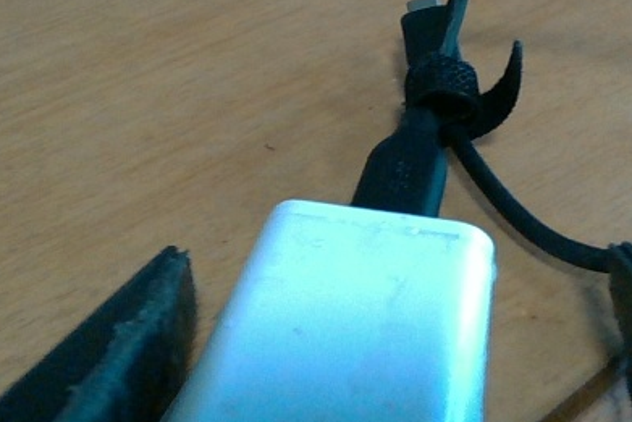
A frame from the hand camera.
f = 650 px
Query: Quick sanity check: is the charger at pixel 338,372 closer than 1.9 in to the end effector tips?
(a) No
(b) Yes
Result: b
